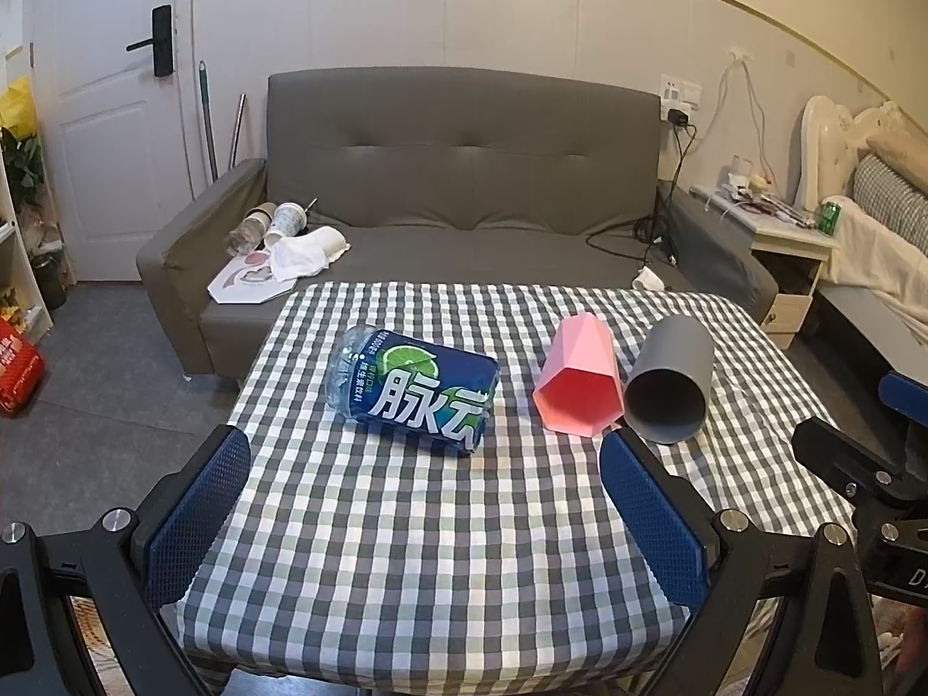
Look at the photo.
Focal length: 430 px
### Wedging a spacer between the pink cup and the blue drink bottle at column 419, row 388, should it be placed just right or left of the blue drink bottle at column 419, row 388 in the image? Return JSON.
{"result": "right"}

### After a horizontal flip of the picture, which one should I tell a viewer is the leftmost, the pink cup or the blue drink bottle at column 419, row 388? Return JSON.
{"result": "the pink cup"}

